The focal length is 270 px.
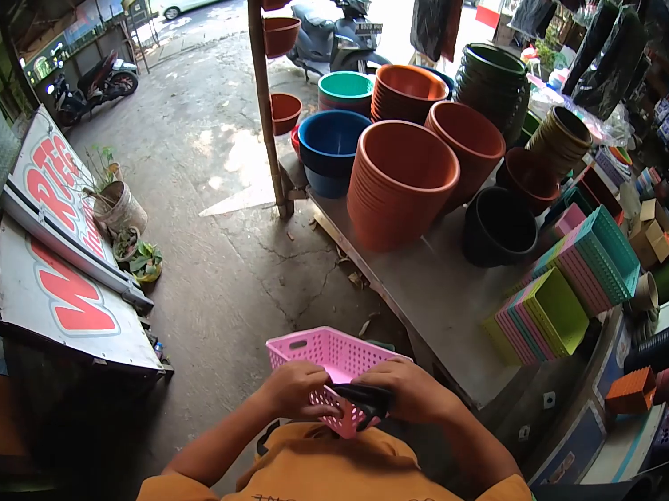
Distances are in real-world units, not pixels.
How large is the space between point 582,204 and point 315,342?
154.0 cm

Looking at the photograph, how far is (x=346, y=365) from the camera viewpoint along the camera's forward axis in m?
0.586

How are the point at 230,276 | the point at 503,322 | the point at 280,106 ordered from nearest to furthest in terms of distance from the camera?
the point at 503,322
the point at 280,106
the point at 230,276

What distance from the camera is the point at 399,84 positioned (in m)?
0.961

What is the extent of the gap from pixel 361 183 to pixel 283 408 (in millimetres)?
607

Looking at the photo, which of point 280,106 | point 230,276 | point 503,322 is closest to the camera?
point 503,322

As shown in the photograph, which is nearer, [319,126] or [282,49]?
[282,49]

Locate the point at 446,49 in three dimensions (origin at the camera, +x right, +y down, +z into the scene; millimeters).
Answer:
(341, -633, 629)

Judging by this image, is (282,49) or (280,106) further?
(280,106)

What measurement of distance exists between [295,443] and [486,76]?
1.244 m

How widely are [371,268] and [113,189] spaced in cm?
187.1

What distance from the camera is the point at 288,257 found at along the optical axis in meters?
1.570

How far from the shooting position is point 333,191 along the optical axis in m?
1.095

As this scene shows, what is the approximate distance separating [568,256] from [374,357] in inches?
28.57

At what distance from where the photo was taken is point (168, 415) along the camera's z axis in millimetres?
1106

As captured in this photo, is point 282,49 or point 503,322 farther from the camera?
point 503,322

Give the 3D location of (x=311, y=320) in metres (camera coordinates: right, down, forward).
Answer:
(-0.123, 0.365, 1.406)

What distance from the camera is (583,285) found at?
628mm

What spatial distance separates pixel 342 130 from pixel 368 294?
0.887 m

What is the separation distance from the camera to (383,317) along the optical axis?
142.8cm

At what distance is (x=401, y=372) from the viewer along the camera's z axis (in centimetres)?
33.2

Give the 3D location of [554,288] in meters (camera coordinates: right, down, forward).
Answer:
(1.570, 0.266, 1.481)

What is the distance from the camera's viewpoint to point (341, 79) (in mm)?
1088
